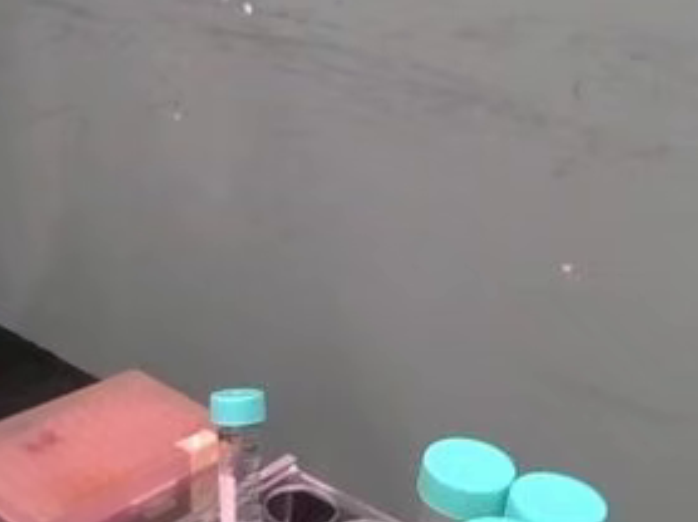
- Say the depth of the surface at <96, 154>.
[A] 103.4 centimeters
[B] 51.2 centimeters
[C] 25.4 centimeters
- A
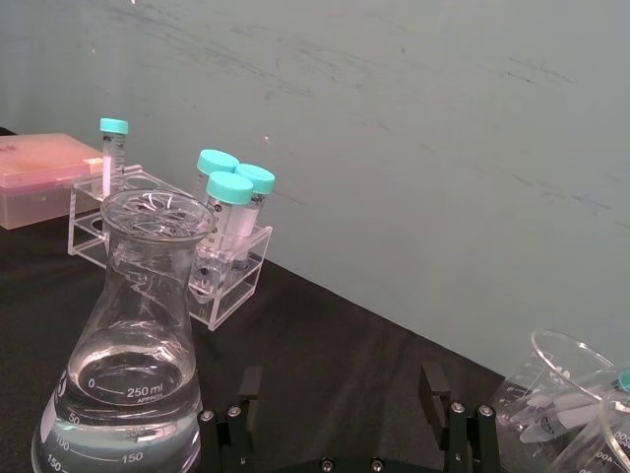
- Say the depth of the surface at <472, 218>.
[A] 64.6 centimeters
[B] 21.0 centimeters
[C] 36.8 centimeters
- A
